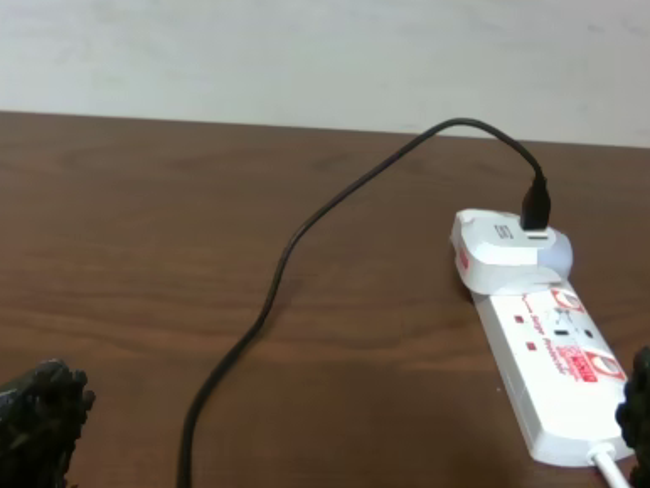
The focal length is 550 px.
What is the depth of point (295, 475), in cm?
25.7
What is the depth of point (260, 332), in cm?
33.6
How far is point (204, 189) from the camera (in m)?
0.483
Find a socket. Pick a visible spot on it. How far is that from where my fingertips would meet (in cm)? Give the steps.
Where the fingertips would meet: pixel (338, 411), depth ≈ 9.5 cm
Socket: pixel (558, 357), depth ≈ 29.8 cm
Ahead = object depth − fingertip depth = 29.8 − 9.5 = 20.3 cm
Right of the fingertips ≈ 12.0 cm
Down from the fingertips ≈ 4.6 cm
Distance = √(ahead² + right² + down²) = √(20.3² + 12.0² + 4.6²) = 24.0 cm
